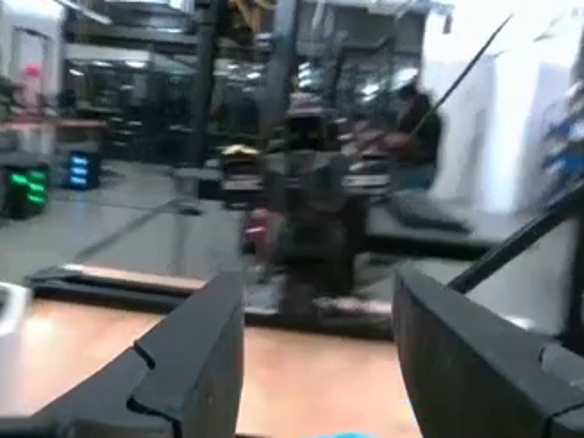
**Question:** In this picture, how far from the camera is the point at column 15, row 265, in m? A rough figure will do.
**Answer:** 3.70 m.

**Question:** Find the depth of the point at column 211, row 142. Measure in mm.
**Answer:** 1353 mm or so.

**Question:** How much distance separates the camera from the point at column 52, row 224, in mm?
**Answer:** The camera is 4944 mm from the point at column 52, row 224.

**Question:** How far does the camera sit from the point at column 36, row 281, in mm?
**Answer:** Roughly 786 mm from the viewpoint.

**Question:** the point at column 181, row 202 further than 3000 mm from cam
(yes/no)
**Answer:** No

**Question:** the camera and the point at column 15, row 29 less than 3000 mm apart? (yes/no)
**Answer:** No

